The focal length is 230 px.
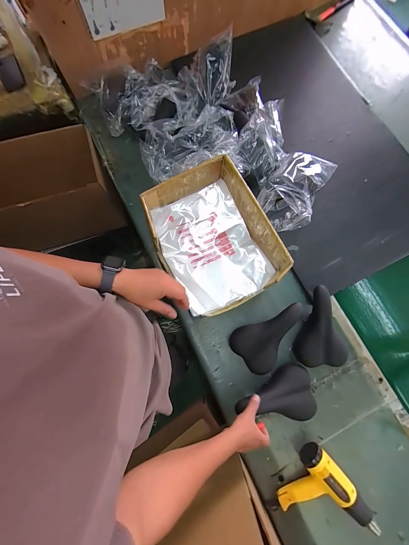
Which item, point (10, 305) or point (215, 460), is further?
point (215, 460)

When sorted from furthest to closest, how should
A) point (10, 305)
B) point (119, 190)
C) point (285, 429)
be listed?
point (119, 190) > point (285, 429) > point (10, 305)

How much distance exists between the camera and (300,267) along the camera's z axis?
2.720ft

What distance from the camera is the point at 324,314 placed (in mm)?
746

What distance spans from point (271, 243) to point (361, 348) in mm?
499

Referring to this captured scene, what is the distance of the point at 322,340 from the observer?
0.74 meters

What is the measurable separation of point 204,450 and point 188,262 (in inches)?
20.13

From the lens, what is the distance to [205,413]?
1.10 meters

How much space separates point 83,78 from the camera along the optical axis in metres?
0.97

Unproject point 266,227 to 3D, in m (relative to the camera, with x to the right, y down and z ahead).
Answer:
(0.177, -0.131, 0.657)

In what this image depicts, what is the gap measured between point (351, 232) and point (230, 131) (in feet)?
1.94

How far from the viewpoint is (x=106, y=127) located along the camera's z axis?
37.49 inches

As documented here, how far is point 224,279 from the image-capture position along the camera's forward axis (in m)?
0.77

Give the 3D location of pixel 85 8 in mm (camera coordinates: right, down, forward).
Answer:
(-397, -884, 764)

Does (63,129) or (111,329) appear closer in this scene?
(111,329)

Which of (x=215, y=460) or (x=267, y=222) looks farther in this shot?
(x=267, y=222)

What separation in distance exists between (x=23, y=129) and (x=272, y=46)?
115.6 cm

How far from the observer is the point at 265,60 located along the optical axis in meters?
1.06

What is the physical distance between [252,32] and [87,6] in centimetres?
71.4

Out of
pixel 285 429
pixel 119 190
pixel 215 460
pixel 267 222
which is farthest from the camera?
pixel 119 190

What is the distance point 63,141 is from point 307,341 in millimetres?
1245

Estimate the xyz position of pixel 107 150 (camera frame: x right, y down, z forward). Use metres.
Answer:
(-0.404, -0.510, 0.952)

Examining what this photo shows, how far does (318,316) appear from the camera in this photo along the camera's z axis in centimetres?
75.9
